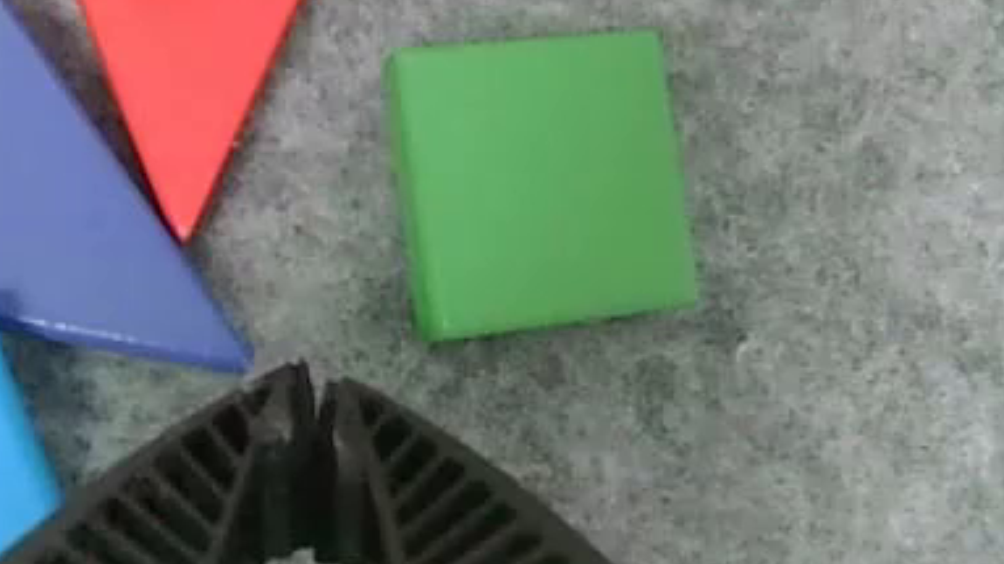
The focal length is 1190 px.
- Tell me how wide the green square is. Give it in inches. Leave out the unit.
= 1.4
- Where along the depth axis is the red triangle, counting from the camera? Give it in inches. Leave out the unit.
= 5.5
